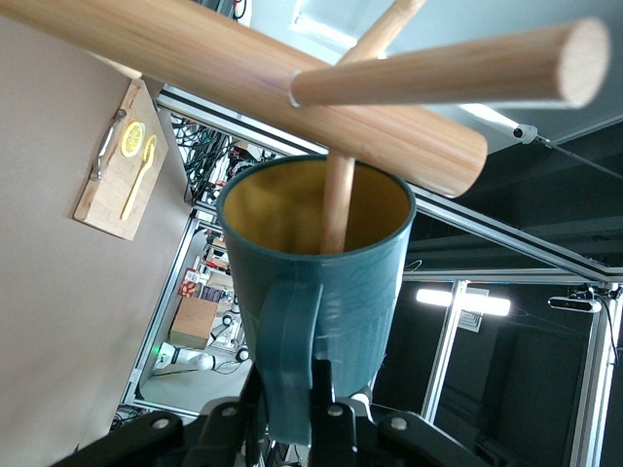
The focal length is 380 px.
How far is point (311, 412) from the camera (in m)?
0.127
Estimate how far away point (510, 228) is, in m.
0.869
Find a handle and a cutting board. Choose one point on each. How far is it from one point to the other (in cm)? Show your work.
Handle: pixel (286, 330), depth: about 11.2 cm
Cutting board: pixel (104, 197), depth: about 59.7 cm
Gap across the image: about 33.9 cm
Depth gap = 59.7 - 11.2 = 48.5 cm
Total distance = sqrt(gap across the image^2 + depth gap^2) = sqrt(33.9^2 + 48.5^2) = 59.2 cm
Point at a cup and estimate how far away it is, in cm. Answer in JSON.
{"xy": [310, 304], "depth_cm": 11.8}
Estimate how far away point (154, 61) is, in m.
0.108
